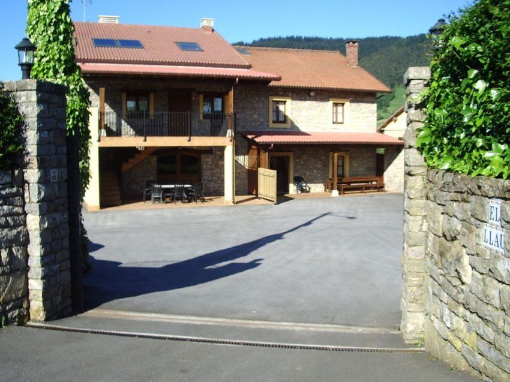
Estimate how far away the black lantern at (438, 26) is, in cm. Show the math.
Endpoints: (445, 19), (430, 34)
Physical span ≈ 22.5 cm
Apparent span = √((445 − 430)² + (34 − 19)²) = 21 px
Focal length ≈ 540 px
Distance from the camera = focal length × physical span ÷ apparent span = 540 × 22.5 ÷ 21 = 578.6 cm
